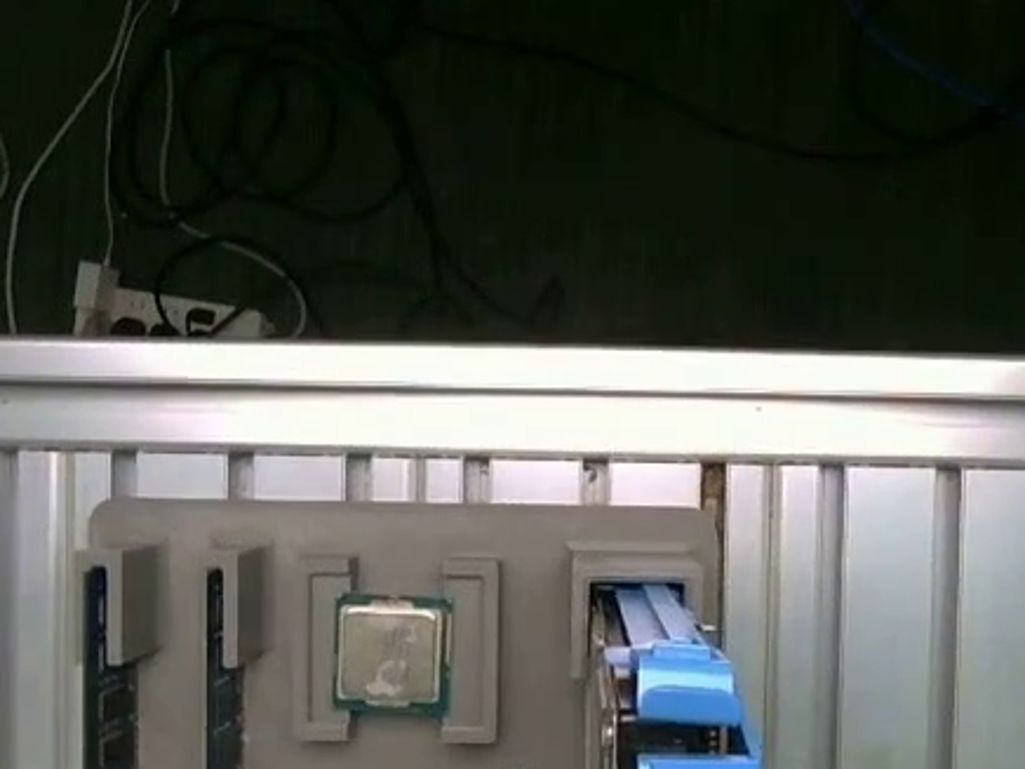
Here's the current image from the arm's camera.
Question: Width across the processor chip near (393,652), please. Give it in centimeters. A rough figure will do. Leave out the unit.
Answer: 4

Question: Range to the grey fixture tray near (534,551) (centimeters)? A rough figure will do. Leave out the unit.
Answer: 30

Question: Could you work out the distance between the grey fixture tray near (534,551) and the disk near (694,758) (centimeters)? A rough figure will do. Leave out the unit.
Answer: 15

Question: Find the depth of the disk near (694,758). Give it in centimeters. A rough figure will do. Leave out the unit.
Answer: 16

